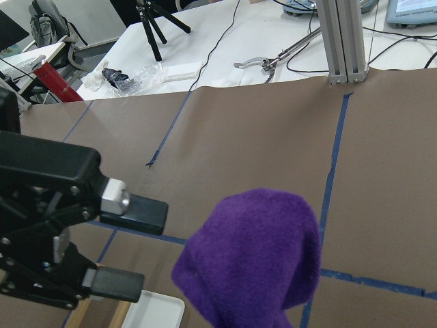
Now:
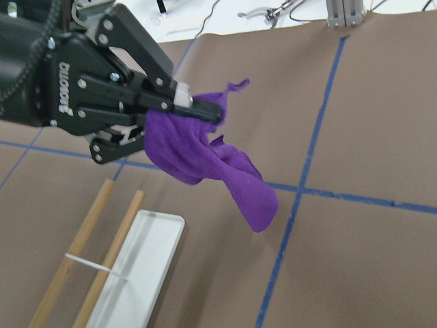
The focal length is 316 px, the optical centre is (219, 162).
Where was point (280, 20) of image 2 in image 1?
[277, 71]
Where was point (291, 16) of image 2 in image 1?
[289, 66]
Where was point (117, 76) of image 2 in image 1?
moved
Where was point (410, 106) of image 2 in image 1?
[428, 173]
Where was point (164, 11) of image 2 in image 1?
[159, 59]
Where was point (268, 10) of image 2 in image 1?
[265, 60]
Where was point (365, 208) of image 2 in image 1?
[391, 297]
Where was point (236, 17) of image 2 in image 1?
[232, 67]
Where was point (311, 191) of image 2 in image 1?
[327, 273]
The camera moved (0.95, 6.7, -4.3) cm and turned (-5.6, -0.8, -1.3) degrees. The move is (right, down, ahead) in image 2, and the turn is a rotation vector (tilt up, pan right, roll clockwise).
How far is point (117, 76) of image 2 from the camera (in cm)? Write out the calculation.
Match in image 1: it moved, so can't triangulate
Depth by eye: about 22.1 cm
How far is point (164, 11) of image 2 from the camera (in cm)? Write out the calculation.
Match in image 1: (159, 59)
Lens distortion: small
Without the rotation = (159, 59) rotated by (5.6, 0.8, 1.3) degrees = (164, 23)
Disparity in y = 23 - 11 = 12 px
Pixels from centre = 23 - 162 = -139 px
Depth = (focal length * move down - pixels from centre * move ahead) / disparity = (316 * 6.7 - (-139) * (-4.3)) / 12 = (2117.2 - 597.7) / 12 = 1519.5 / 12 = 126.6 cm
